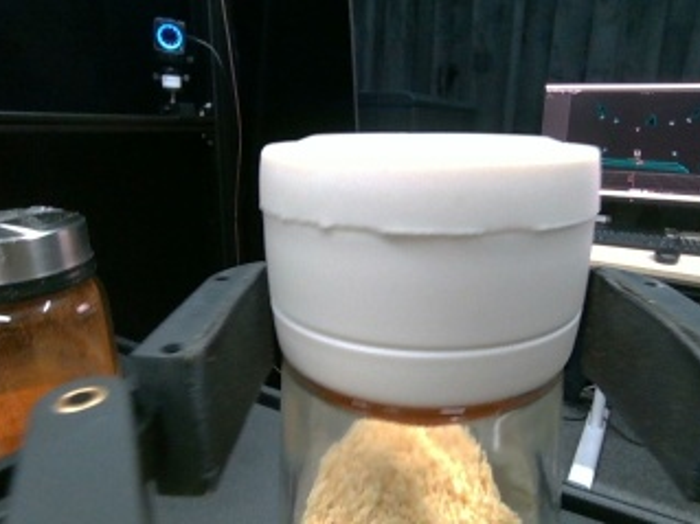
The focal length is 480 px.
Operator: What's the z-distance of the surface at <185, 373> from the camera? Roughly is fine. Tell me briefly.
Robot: The surface at <185, 373> sits about 0.07 m away.
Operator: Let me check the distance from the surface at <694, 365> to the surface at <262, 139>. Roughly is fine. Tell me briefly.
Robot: About 1.33 m apart.
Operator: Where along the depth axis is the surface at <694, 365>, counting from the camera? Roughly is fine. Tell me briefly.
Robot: The depth is 0.07 m.
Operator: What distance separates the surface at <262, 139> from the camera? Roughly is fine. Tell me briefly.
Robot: Roughly 1.31 m from the viewpoint.
